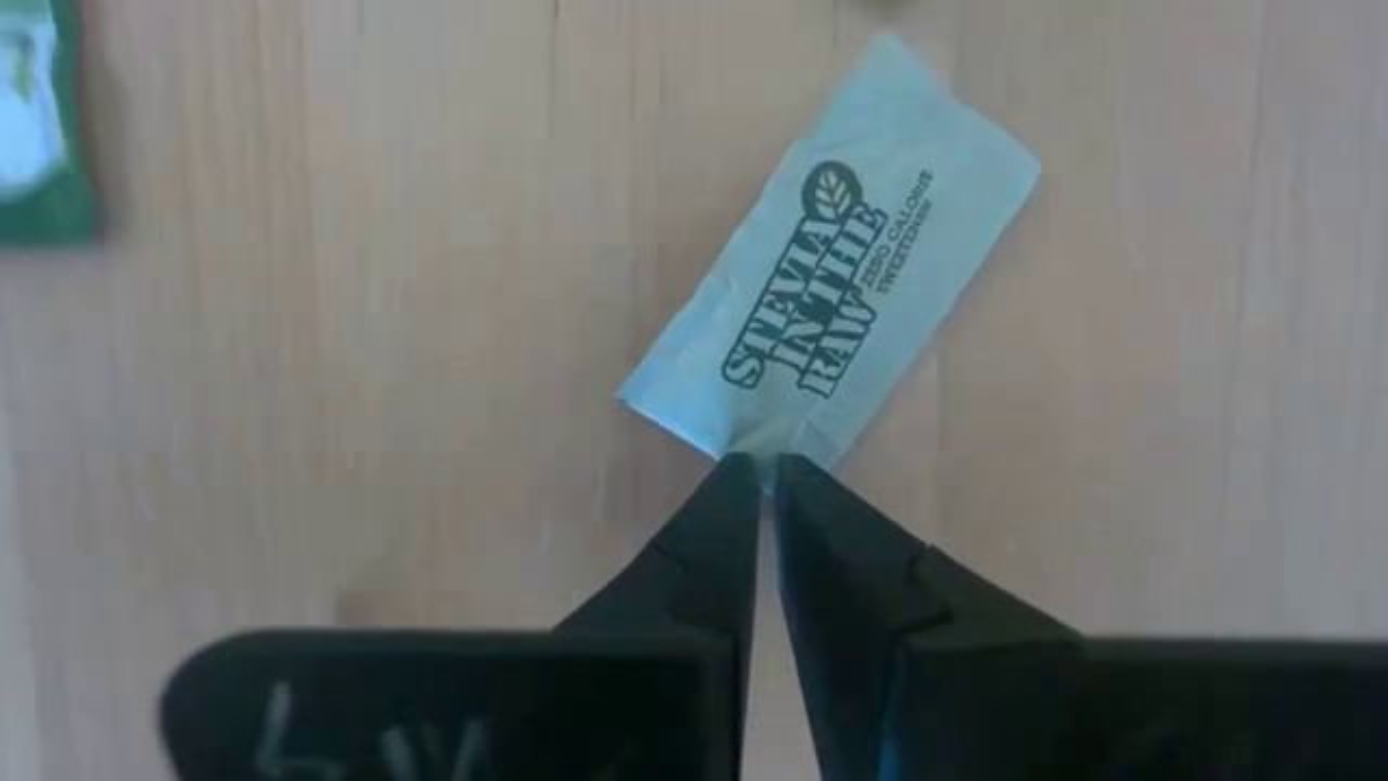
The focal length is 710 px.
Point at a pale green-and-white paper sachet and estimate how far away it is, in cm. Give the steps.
Position in the image: (784, 354)
Edges: (711, 455), (958, 103)
Size in pixels = sqrt((958 - 711)^2 + (455 - 103)^2) = 430 px
Physical size: about 5.9 cm
Depth = focal length * physical size / size in pixels = 710 * 5.9 / 430 = 9.7 cm
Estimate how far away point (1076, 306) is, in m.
0.10
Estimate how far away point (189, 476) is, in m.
0.10
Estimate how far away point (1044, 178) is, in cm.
9.6
